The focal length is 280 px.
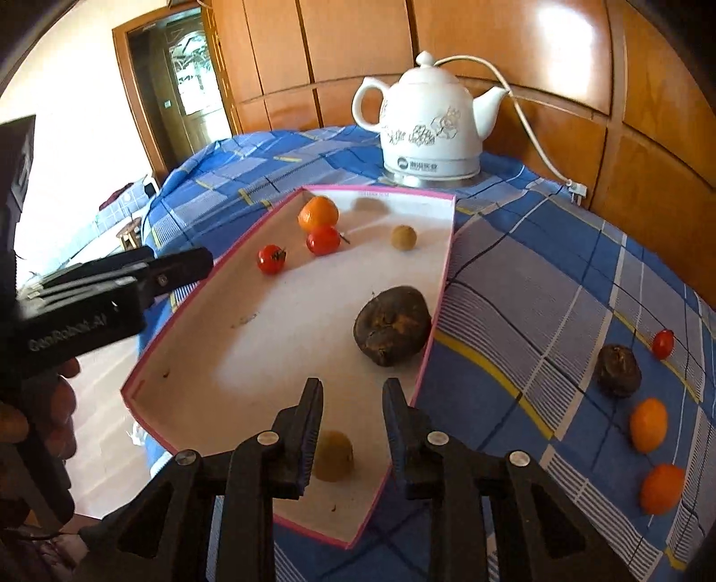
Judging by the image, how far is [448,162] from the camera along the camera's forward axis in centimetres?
30.6

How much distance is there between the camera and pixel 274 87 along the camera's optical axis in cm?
73.4

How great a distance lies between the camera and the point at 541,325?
0.177 metres

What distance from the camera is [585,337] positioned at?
0.164 meters

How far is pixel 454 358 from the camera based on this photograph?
165mm

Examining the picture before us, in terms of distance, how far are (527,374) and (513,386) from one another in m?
0.016

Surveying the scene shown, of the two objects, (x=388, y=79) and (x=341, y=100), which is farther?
(x=341, y=100)

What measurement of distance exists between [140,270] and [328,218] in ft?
0.642

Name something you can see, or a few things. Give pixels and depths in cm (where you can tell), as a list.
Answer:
- pale small fruit (404,237): 23.3 cm
- dark wrinkled fruit (393,324): 15.6 cm
- tomato (662,343)
- white kettle (429,121): 26.8 cm

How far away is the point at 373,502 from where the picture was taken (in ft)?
0.309

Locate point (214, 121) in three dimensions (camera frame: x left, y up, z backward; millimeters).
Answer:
(2058, 2869, -2993)

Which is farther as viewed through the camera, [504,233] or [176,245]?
[176,245]

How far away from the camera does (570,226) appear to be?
25.6 cm

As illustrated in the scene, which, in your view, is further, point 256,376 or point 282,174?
point 282,174

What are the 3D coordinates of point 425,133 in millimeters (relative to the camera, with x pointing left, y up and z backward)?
(-91, 223, -281)

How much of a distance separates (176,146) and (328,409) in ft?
14.508

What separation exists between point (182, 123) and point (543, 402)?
459.1 cm

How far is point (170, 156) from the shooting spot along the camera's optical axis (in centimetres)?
279.5
